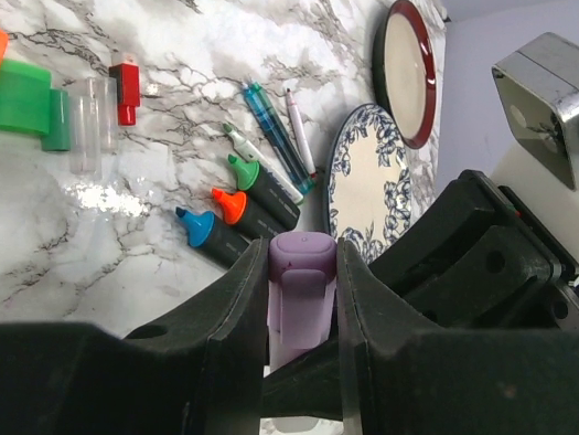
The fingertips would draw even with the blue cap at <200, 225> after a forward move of 88 millimeters.
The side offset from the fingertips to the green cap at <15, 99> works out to 133 millimeters to the left.
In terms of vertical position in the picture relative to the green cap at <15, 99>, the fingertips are further down.
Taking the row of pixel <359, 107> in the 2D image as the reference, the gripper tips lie below it.
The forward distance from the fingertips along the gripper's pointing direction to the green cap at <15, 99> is 77 millimeters.
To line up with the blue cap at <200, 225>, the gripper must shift left.
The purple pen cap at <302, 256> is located 13 millimeters from the end effector's fingertips.
